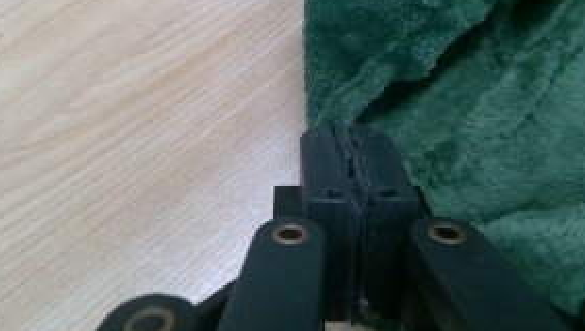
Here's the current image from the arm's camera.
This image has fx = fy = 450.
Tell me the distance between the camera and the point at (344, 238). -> 8.2 cm
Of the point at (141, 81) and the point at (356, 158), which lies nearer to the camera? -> the point at (356, 158)
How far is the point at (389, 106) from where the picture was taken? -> 12.2 cm
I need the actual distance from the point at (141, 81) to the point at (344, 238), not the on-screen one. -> 12.2 cm
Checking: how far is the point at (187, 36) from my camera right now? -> 18.0 cm
